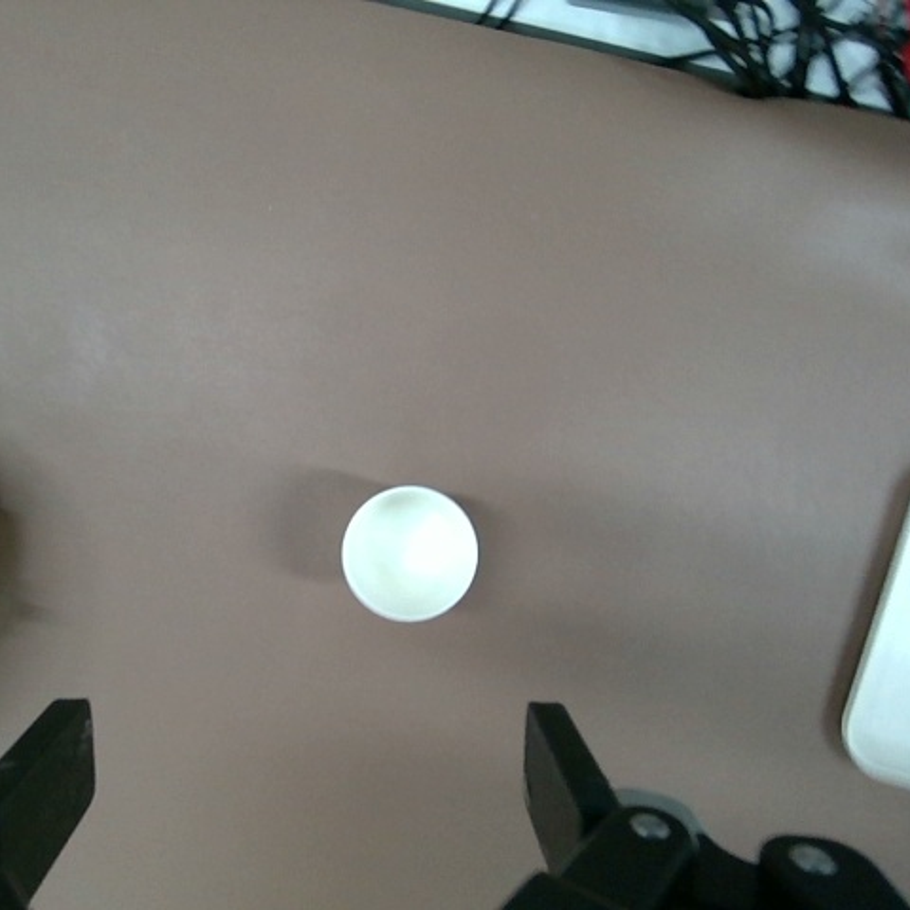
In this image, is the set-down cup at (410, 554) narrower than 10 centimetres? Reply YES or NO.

YES.

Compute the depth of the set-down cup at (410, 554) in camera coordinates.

About 44.1 centimetres.

